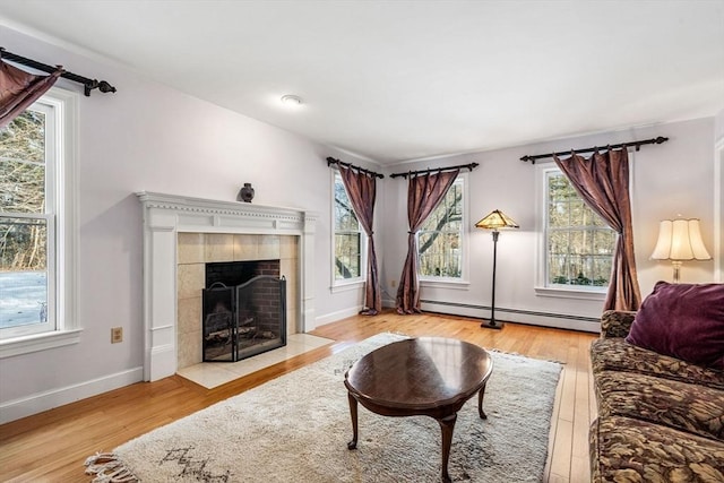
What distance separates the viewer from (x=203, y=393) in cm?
251

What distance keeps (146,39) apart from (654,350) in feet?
12.2

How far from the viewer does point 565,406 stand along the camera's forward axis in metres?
2.34

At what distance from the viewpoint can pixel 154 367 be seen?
2.73 metres

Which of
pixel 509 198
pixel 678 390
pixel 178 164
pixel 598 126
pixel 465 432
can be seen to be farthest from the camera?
pixel 509 198

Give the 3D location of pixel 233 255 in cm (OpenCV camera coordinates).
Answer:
(-128, 14, 341)

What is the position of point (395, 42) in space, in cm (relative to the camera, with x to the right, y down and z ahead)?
(22, -133, 228)

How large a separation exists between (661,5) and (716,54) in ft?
3.18

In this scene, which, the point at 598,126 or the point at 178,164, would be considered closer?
the point at 178,164

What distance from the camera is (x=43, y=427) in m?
2.07

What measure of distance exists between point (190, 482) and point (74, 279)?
1.70 metres

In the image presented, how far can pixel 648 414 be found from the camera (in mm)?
1401

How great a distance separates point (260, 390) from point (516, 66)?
3.08 metres

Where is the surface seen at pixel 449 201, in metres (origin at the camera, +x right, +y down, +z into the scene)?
(1.37, -0.62, 5.32)

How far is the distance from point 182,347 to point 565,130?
469 cm

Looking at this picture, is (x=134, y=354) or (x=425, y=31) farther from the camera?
(x=134, y=354)

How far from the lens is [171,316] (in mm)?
2855

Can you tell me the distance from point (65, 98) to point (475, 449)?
11.2 ft

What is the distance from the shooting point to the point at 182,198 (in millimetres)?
2879

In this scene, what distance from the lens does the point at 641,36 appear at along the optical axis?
7.22 feet

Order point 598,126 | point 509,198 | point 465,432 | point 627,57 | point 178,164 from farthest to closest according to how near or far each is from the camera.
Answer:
point 509,198 → point 598,126 → point 178,164 → point 627,57 → point 465,432

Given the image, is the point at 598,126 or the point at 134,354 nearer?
the point at 134,354

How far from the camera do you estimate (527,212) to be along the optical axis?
4.59 m
